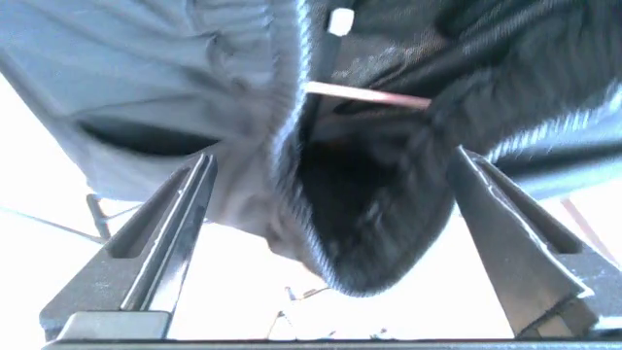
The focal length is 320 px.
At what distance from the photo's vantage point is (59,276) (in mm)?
1025

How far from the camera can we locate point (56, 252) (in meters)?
1.06

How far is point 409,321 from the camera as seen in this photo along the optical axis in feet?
3.17

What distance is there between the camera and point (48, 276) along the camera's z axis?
3.339 ft

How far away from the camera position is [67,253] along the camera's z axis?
3.455 feet

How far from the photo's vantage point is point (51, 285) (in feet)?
3.32
